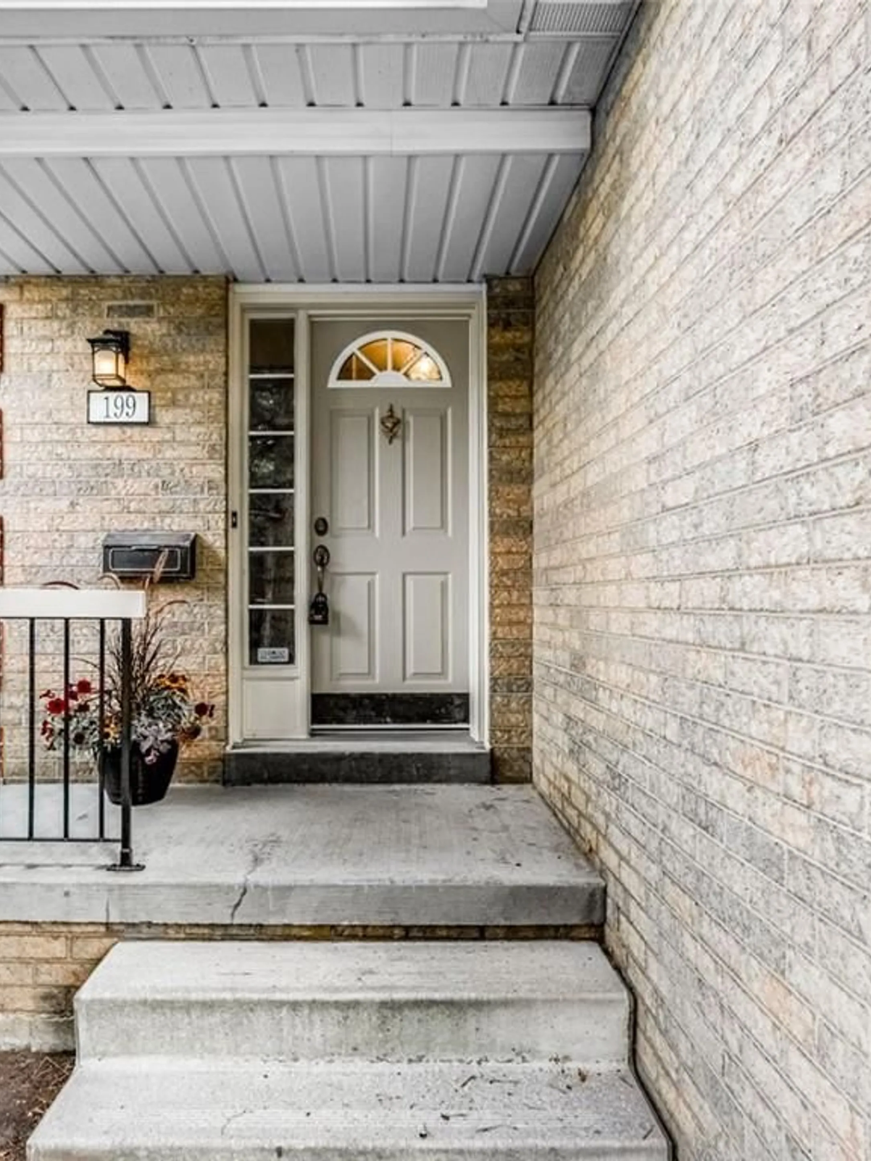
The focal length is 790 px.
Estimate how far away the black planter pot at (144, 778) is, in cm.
300.0
